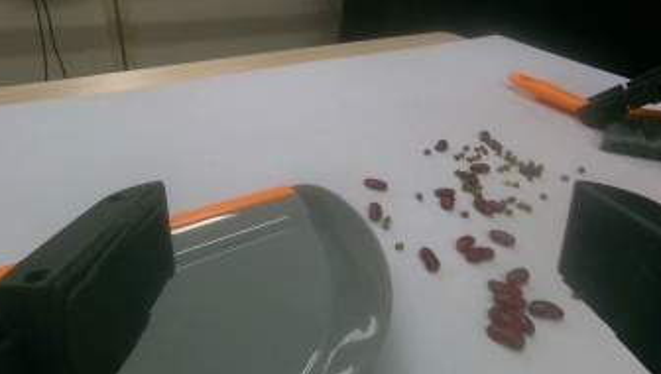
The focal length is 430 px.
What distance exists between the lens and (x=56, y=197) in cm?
25.2

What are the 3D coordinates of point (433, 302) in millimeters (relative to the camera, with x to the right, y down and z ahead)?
(52, 58, 217)

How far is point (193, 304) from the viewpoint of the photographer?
0.652 ft

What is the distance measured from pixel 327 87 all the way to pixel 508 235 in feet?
0.801

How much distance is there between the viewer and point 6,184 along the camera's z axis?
25.7 cm

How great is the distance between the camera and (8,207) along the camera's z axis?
0.240 meters

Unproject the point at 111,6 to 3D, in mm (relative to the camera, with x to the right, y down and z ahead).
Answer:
(-669, -549, 1262)

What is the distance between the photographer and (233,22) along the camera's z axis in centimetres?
154.5

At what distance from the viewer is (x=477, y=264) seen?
24.3 centimetres

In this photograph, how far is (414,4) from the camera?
144.8 cm

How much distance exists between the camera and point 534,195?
0.306 metres

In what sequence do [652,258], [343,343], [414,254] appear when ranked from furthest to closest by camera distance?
[414,254], [343,343], [652,258]

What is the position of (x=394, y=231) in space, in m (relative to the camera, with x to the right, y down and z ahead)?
(0.038, 0.027, 0.260)

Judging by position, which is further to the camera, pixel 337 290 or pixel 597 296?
pixel 337 290

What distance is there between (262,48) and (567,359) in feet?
5.397

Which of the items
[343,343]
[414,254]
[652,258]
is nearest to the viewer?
[652,258]

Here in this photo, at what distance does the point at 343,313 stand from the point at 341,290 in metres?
0.012

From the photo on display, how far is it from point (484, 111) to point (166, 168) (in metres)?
0.305

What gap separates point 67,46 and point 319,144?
1238 millimetres

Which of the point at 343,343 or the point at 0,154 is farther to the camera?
the point at 0,154

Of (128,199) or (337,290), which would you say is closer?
(128,199)

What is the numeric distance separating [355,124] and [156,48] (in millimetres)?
1289

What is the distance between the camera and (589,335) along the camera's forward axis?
0.210 m
